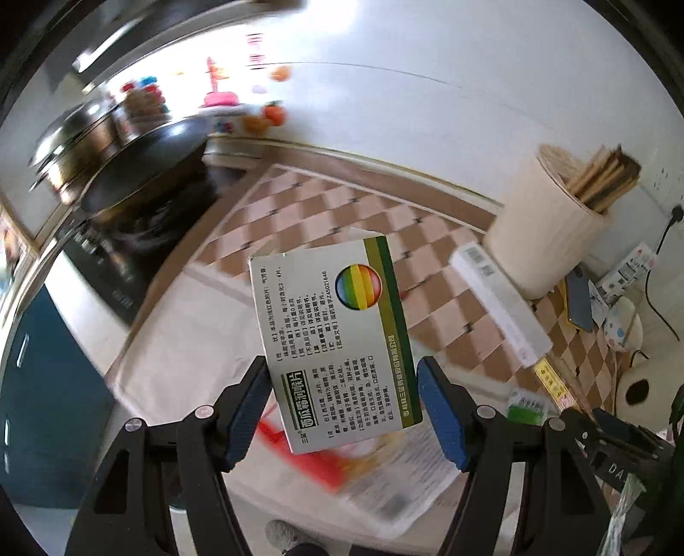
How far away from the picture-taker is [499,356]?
0.298 m

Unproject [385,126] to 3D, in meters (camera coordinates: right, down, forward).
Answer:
(0.070, -0.259, 0.355)

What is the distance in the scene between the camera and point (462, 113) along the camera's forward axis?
278mm

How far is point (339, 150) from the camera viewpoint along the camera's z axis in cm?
43.9

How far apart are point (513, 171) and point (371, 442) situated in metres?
0.420

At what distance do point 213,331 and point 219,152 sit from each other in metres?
0.468

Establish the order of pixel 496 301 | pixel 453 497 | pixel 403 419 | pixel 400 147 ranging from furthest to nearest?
1. pixel 400 147
2. pixel 496 301
3. pixel 453 497
4. pixel 403 419

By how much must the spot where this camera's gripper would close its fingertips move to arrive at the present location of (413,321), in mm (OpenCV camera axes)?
(96, 11, 205)

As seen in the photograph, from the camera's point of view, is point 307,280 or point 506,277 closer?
point 307,280

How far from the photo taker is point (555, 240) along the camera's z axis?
0.228 m

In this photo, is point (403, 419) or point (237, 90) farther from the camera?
point (237, 90)

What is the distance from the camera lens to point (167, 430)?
0.062 m

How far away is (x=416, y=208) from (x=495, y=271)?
185 mm

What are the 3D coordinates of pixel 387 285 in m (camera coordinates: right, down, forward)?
(0.019, -0.001, 0.110)

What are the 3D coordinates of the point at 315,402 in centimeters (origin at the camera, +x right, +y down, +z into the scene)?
(-1.1, 4.8, 10.0)

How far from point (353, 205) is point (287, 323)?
1.225ft

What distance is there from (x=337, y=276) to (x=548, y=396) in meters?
0.372

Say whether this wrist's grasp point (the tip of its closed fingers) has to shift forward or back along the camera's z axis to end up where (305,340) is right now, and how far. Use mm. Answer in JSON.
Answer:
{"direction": "back", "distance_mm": 27}

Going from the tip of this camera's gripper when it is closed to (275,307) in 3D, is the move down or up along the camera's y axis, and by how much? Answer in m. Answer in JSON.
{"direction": "up", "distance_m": 0.026}

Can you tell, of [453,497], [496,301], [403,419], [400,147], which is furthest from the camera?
[400,147]

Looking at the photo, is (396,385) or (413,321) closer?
(396,385)

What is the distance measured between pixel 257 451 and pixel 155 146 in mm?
587

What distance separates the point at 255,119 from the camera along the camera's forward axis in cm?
44.2

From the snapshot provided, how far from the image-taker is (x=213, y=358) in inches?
11.67

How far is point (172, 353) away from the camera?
0.294m

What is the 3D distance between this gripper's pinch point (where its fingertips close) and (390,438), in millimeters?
169

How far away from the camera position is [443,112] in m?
0.291
